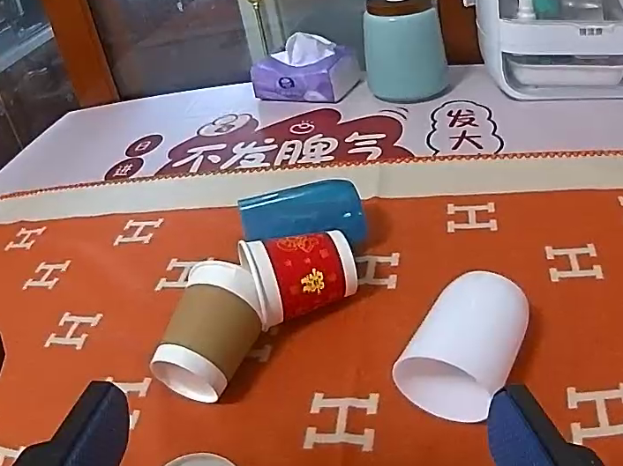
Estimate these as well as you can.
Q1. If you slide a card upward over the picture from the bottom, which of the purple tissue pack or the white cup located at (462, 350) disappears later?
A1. the purple tissue pack

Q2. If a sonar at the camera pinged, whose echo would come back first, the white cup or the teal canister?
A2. the white cup

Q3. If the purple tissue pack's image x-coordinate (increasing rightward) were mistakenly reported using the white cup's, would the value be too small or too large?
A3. too large

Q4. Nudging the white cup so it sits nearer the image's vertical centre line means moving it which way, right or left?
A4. left

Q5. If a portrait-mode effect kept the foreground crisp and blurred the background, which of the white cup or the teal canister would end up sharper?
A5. the white cup

